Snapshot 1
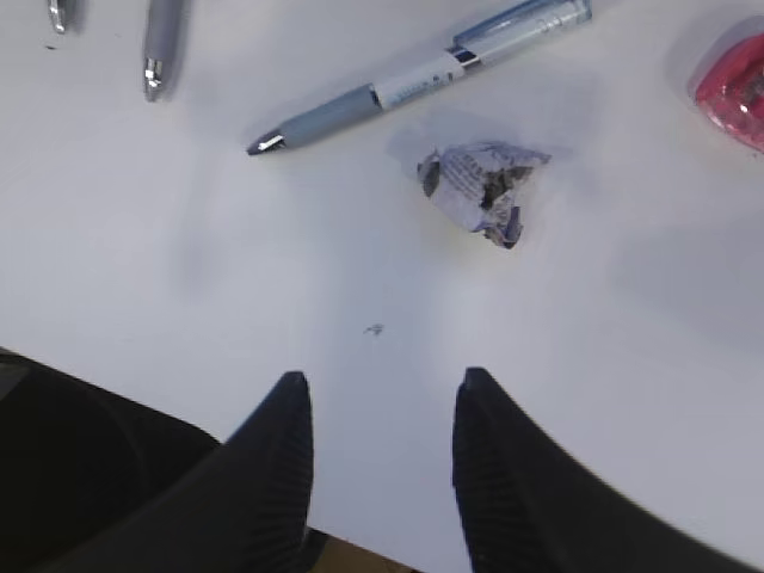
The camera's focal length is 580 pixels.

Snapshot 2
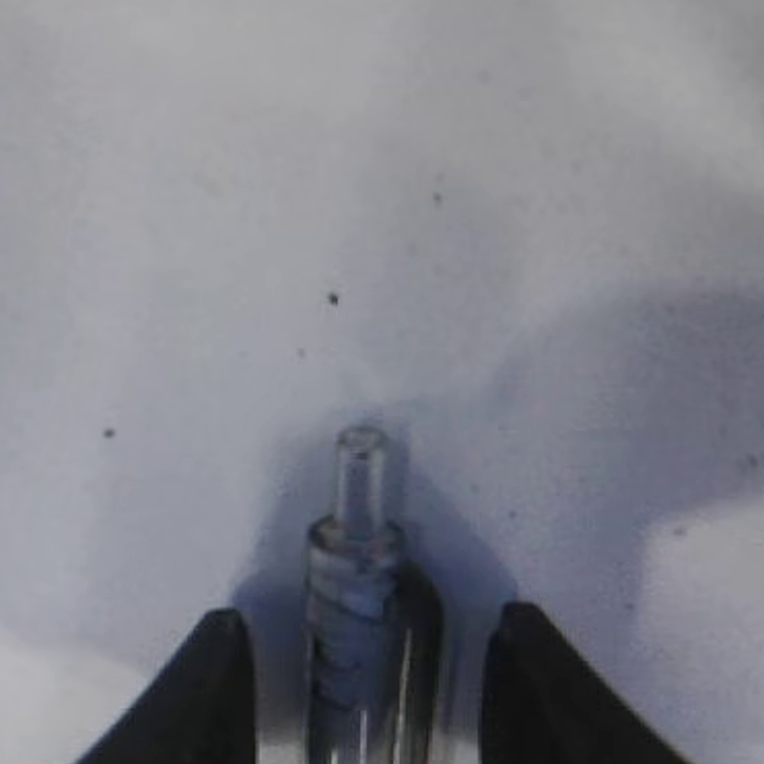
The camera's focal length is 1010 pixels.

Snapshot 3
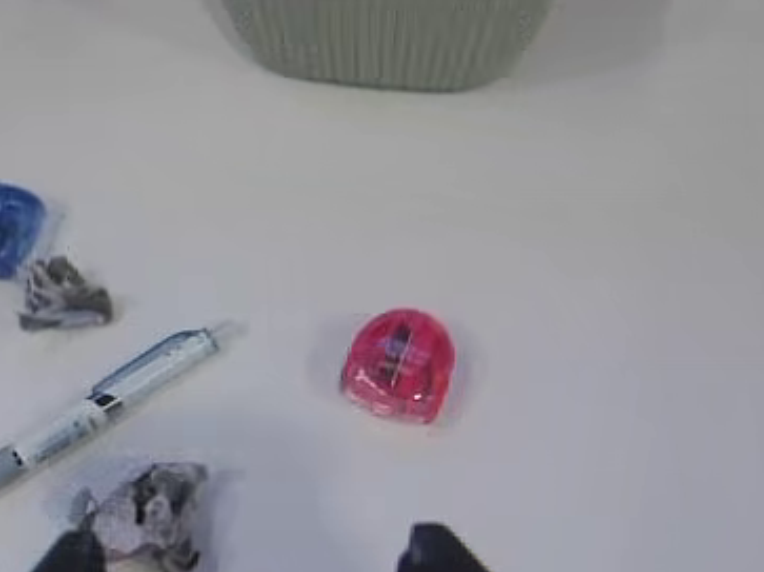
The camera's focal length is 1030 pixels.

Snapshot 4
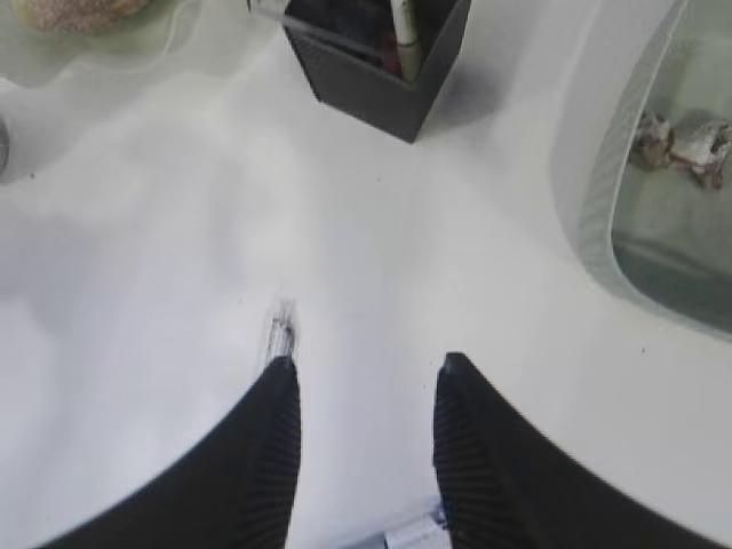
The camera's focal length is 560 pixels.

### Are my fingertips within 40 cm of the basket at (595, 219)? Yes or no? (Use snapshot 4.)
yes

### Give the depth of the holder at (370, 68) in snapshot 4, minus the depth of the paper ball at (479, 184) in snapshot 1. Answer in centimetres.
5.4 cm

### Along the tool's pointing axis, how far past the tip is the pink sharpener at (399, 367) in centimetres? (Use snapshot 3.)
22.8 cm

